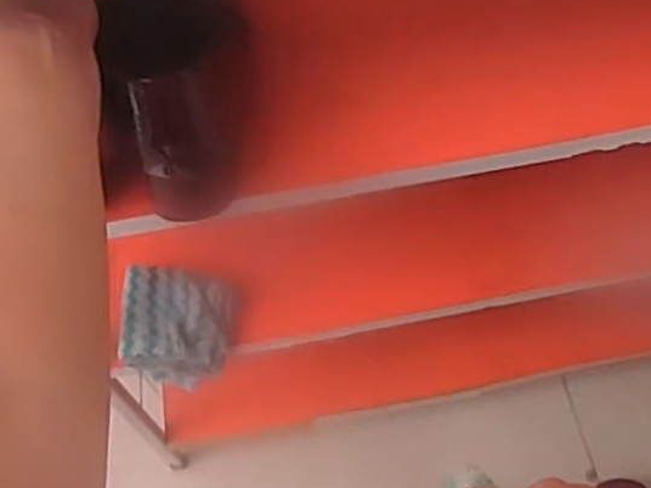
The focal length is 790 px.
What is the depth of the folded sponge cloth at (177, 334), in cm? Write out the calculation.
Opposite edges: (181, 268), (181, 388)
Physical span ≈ 10.0 cm
Span in pixels = 388 - 268 = 120 px
Depth = focal length × physical span / span in pixels = 790 × 10.0 / 120 = 65.8 cm
